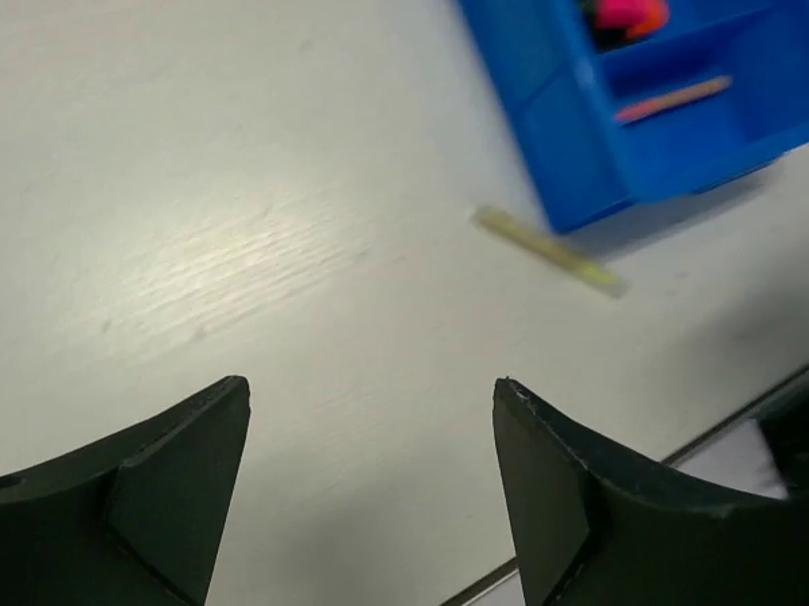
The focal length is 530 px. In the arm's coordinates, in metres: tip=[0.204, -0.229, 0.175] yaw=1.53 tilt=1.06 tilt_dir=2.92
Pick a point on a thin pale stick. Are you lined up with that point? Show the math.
Thin pale stick: at (668, 99)
Spot straight below the gripper: (295, 399)
Gap right in the image ~ 0.255 m
Gap up in the image ~ 0.215 m
Image right, in the arm's axes = (cos(yaw), sin(yaw)) = (cos(1.53), sin(1.53)) = (0.041, 0.999)
Image up, in the arm's axes = (-sin(yaw), cos(yaw)) = (-0.999, 0.041)
Move = gap right * image right + gap up * image up = 0.255 * (0.041, 0.999) + 0.215 * (-0.999, 0.041) = (-0.204, 0.264) m
Goal = tip + move = (0.204, -0.229) + (-0.204, 0.264) = (0.000, 0.035) m
Distance to move = sqrt((-0.204)**2 + 0.264**2) = 0.334 m
Lined up (within 0.02 m)? 0.334 >= 0.02, so no
